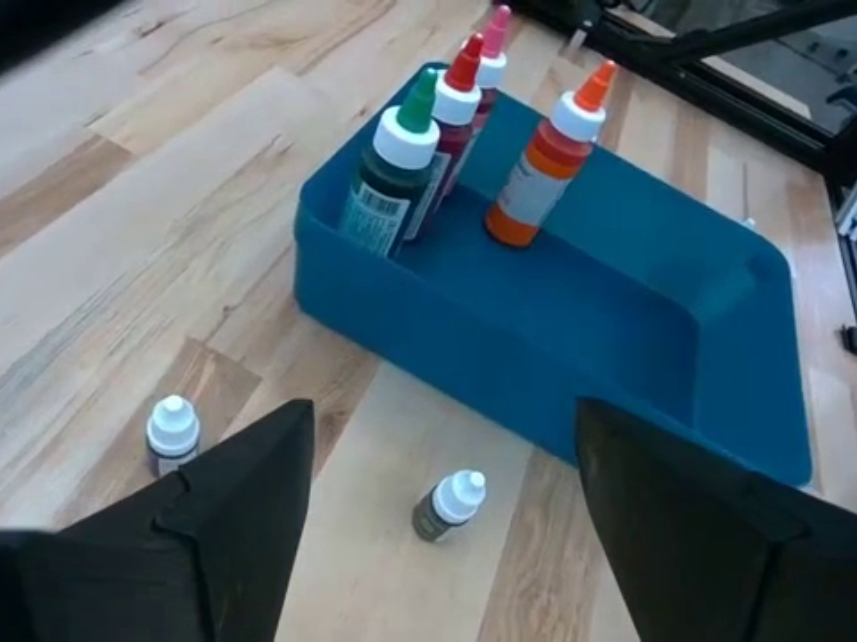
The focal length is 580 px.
range to the white cap seen at (x=172, y=425) - 7.9 inches
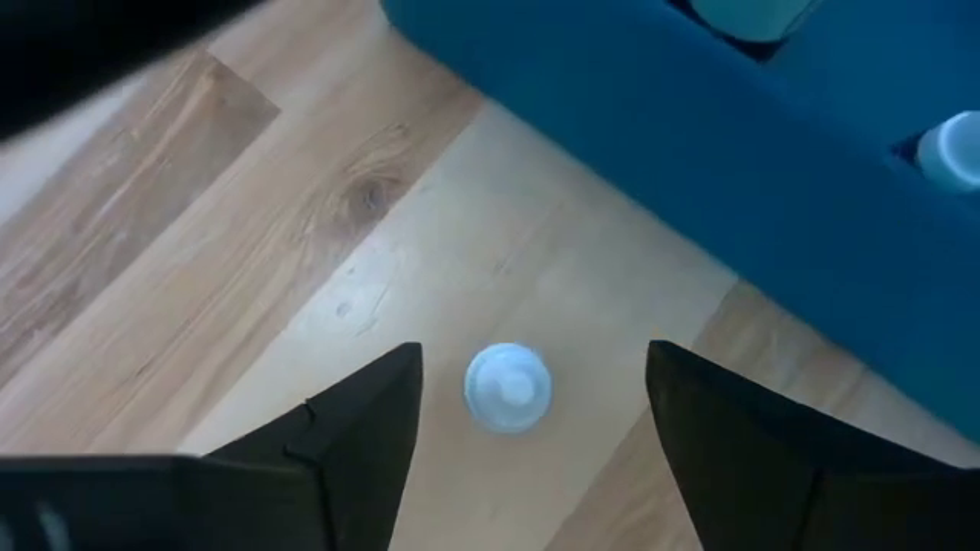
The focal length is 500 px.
range to the white cap seen at (x=947, y=155) - 4.4 inches
